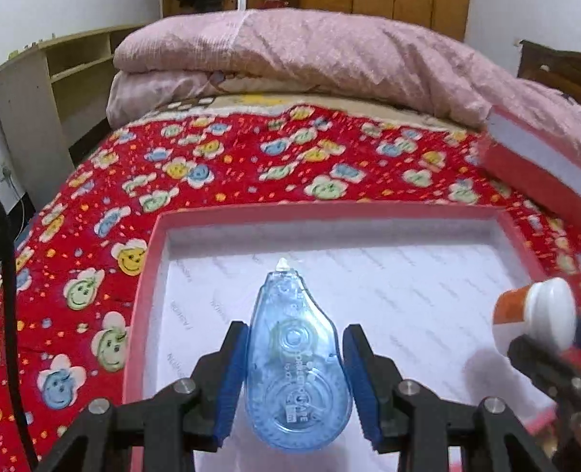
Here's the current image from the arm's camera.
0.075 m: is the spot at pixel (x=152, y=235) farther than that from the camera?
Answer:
Yes.
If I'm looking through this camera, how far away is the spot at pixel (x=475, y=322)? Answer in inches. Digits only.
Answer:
6.9
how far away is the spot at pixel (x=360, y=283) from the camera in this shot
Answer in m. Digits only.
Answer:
0.196
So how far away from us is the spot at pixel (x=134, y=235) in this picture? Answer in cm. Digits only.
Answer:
21.7
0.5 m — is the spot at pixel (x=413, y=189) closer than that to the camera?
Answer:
Yes.
